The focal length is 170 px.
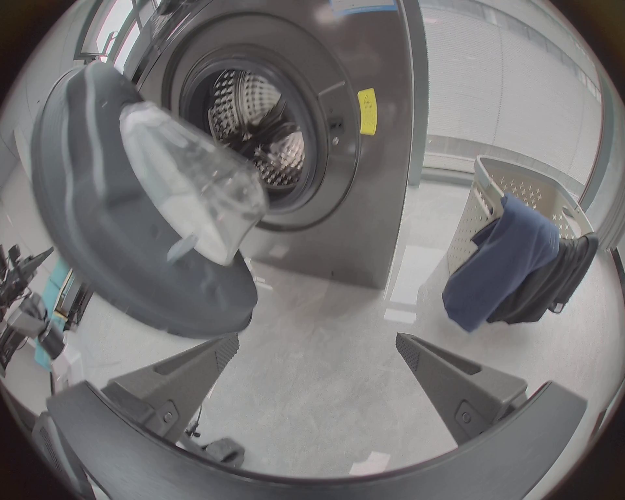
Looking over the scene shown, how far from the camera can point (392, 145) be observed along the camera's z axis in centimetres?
18.8

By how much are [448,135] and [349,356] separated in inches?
43.47

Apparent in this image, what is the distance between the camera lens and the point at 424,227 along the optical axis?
629 millimetres

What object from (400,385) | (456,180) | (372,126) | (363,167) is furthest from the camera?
(456,180)

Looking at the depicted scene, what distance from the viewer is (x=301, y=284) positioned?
59.9 centimetres

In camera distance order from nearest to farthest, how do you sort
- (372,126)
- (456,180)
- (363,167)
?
(372,126) → (363,167) → (456,180)

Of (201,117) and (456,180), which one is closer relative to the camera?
(201,117)

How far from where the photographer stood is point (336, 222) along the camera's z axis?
345 millimetres

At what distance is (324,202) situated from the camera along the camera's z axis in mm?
316

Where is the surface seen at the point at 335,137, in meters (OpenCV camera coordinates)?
(0.032, -0.158, 0.212)

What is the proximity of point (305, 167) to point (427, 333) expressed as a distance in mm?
520

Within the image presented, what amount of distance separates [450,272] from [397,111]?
0.537 metres

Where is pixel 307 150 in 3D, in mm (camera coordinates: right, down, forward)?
(-8, -156, 242)

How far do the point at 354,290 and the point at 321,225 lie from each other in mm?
280

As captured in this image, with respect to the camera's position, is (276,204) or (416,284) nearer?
(276,204)

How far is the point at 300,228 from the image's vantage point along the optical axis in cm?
40.8

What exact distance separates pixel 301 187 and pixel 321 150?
0.084m

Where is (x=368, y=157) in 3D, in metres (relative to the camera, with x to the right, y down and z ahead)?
(0.078, -0.130, 0.215)

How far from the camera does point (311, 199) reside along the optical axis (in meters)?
0.321

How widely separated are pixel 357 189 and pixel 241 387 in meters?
0.614

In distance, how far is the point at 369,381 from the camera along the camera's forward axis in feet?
1.183

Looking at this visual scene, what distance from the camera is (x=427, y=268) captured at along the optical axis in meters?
0.516
